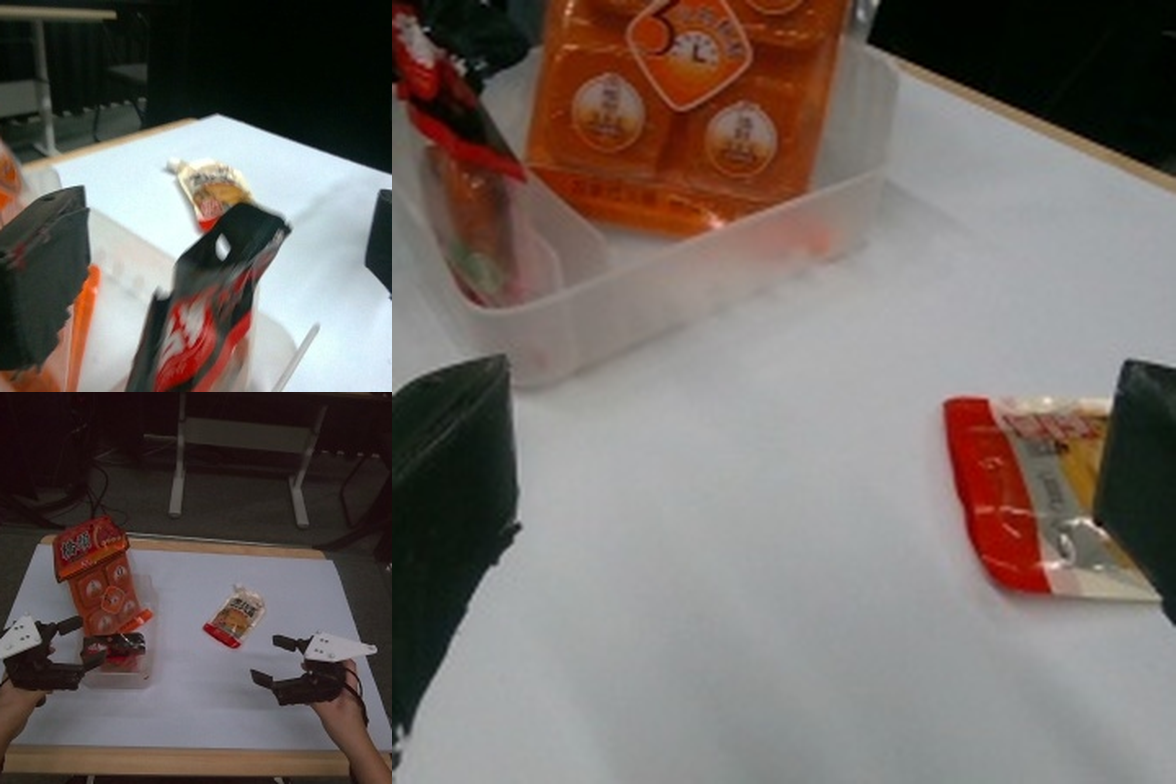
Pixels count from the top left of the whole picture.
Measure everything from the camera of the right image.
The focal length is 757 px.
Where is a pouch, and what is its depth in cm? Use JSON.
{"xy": [1031, 514], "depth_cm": 25.7}
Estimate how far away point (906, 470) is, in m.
0.29
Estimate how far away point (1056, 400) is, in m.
0.32
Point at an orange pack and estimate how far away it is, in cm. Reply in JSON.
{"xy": [709, 70], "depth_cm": 37.2}
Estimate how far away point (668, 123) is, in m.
0.38
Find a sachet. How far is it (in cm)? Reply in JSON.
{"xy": [455, 109], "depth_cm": 28.2}
